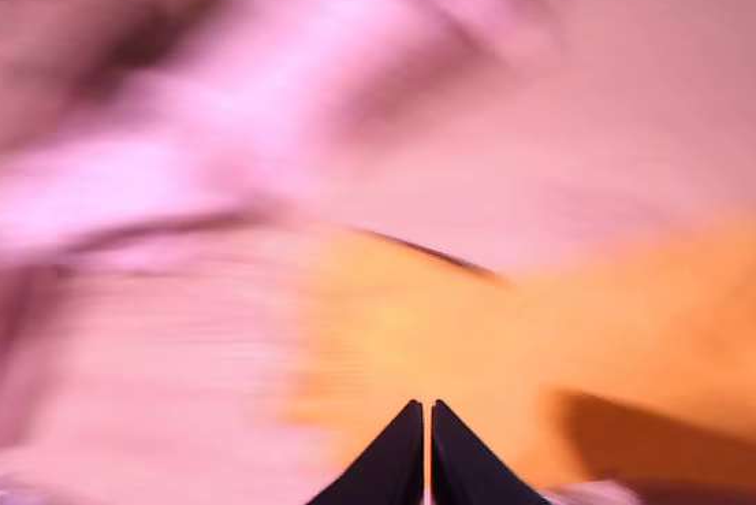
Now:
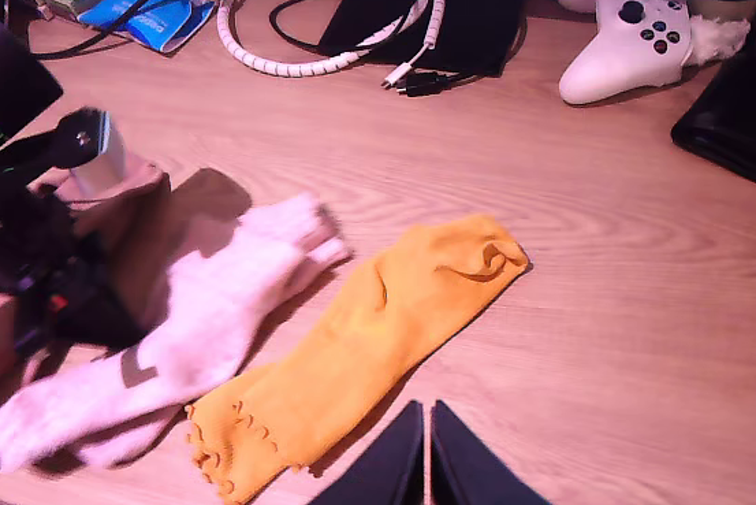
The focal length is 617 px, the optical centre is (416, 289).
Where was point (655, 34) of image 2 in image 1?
out of view
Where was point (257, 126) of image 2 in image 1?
out of view
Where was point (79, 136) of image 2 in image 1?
out of view
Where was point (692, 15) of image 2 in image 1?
out of view
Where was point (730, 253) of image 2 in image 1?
out of view
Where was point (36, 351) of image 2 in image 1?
out of view
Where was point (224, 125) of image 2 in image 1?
out of view
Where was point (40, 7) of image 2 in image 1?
out of view
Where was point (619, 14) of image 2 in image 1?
out of view
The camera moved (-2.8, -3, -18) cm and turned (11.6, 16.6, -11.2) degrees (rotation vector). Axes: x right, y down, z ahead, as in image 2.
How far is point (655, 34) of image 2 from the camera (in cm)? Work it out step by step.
In image 1: out of view, so can't triangulate
Depth ≈ 49.8 cm
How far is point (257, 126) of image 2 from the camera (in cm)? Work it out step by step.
In image 1: out of view, so can't triangulate
Depth ≈ 55.9 cm
